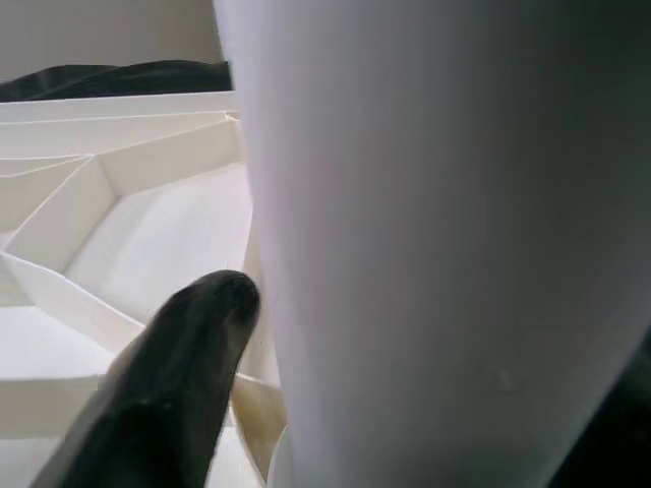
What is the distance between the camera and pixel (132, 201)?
0.288 metres
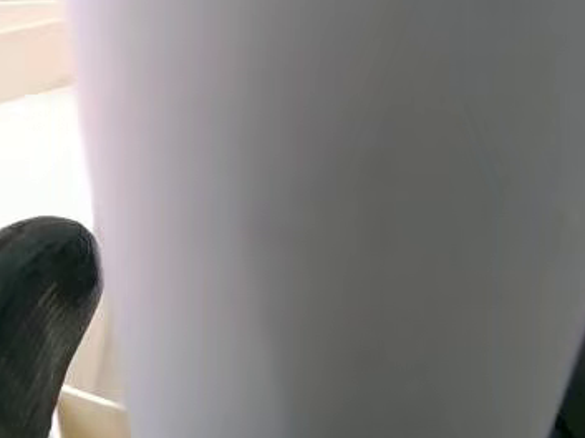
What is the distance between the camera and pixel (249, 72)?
0.044 metres
